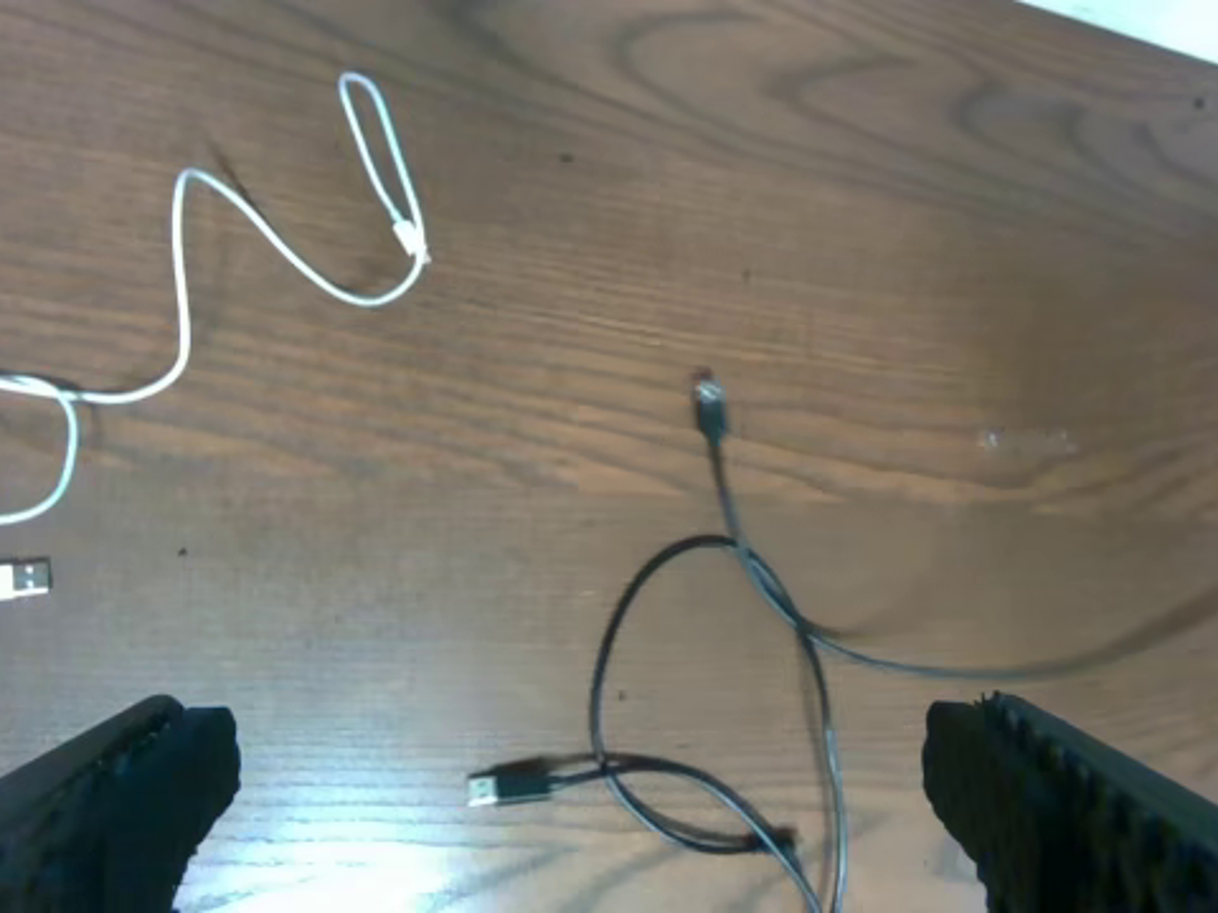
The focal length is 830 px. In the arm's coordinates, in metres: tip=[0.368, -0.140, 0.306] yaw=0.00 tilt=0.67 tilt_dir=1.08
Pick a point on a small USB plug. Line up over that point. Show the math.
Small USB plug: pixel (6, 582)
Where the gripper would land: (346, 600)
Error right in the picture ~ -0.138 m
Error up in the picture ~ 0.008 m
Picture right, in the arm's axes = (cos(yaw), sin(yaw)) = (cos(0.00), sin(0.00)) = (1.000, 0.000)
Picture up, in the arm's axes = (-sin(yaw), cos(yaw)) = (0.000, 1.000)
Move = error right * picture right + error up * picture up = -0.138 * (1.000, 0.000) + 0.008 * (0.000, 1.000) = (-0.138, 0.008) m
Goal = tip + move = (0.368, -0.140) + (-0.138, 0.008) = (0.230, -0.132) m
Length of the move = sqrt((-0.138)**2 + 0.008**2) = 0.138 m
Lined up to begin with (within 0.02 m)? 0.138 >= 0.02, so no
